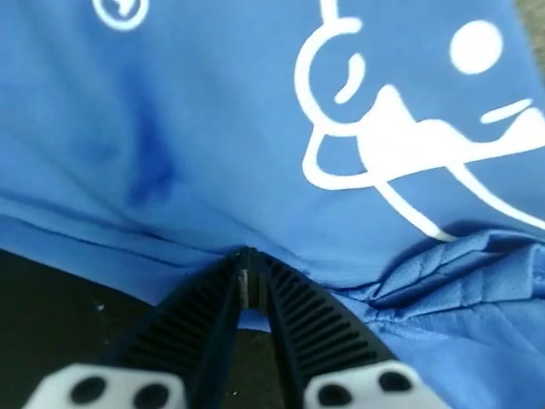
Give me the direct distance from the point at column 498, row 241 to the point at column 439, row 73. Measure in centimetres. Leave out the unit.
6.2

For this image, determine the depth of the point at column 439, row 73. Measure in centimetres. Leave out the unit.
10.2

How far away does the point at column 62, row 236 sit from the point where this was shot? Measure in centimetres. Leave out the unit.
13.9

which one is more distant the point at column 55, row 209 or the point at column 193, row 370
point at column 55, row 209

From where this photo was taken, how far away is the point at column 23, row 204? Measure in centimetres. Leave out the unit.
13.0

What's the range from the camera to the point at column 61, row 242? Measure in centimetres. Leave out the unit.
13.9

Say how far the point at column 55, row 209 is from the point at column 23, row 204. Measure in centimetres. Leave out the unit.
1.0

